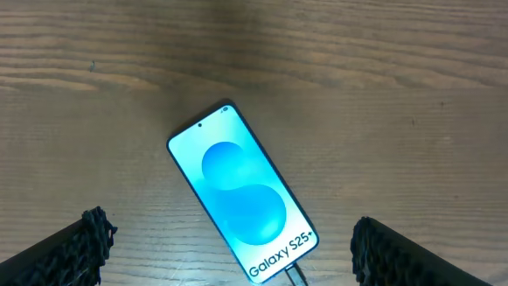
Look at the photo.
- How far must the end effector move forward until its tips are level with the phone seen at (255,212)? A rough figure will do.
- 13 cm.
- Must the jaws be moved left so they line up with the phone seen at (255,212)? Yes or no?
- No.
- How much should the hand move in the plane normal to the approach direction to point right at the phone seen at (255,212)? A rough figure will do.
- 2 cm right, then 11 cm down.
